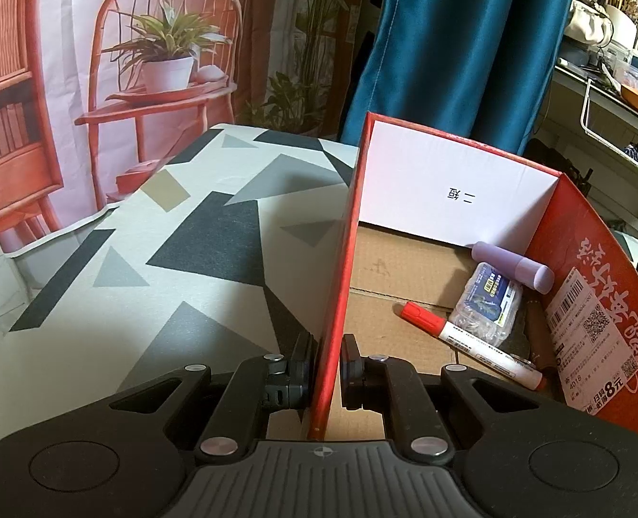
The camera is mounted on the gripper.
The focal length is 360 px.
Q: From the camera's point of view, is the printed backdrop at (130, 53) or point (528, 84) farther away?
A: printed backdrop at (130, 53)
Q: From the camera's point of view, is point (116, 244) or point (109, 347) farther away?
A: point (116, 244)
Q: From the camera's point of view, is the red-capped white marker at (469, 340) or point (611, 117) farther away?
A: point (611, 117)
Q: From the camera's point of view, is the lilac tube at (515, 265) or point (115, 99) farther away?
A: point (115, 99)
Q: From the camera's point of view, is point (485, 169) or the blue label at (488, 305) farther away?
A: point (485, 169)
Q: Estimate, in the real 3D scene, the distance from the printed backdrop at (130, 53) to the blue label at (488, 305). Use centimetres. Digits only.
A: 85.9
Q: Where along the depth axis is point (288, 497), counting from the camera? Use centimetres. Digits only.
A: 4.7
